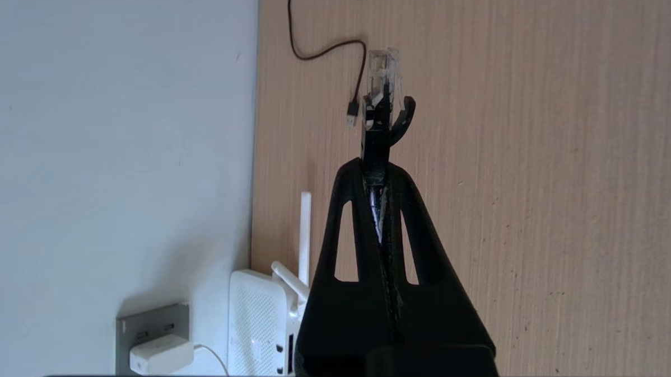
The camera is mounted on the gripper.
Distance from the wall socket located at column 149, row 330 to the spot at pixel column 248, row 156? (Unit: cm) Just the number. 26.1
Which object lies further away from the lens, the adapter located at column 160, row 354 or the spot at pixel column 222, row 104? spot at pixel column 222, row 104
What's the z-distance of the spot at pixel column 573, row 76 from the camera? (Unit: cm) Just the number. 30.2
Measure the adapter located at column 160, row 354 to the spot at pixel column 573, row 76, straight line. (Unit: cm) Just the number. 50.1
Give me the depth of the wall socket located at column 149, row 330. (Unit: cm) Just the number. 43.7
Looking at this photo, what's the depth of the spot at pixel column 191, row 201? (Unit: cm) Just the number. 48.1
